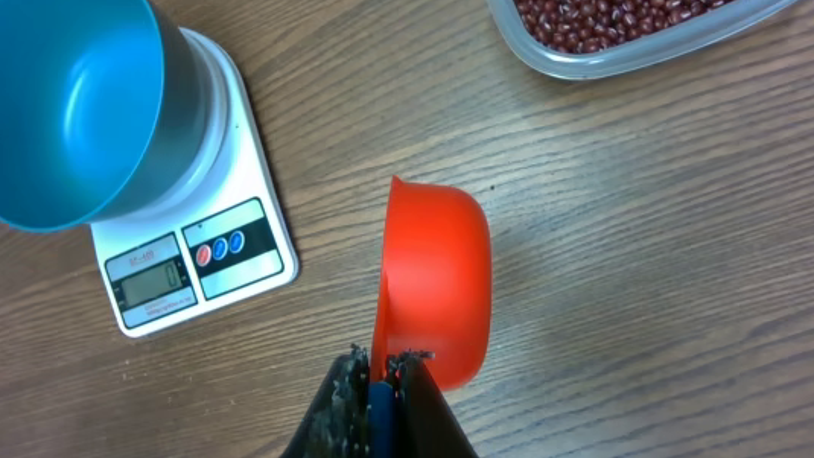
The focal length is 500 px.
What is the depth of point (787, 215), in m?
0.272
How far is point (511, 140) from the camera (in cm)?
31.9
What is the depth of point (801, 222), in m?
0.270
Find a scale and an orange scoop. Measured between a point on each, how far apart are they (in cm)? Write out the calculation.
Scale: pixel (197, 251), depth ≈ 35.4 cm
Orange scoop: pixel (434, 291), depth ≈ 12.5 cm
Offset in the image plane ≈ 15.2 cm
Depth offset = 35.4 - 12.5 = 22.9 cm
Distance = sqrt(offset in the image plane^2 + depth offset^2) = sqrt(15.2^2 + 22.9^2) = 27.5 cm
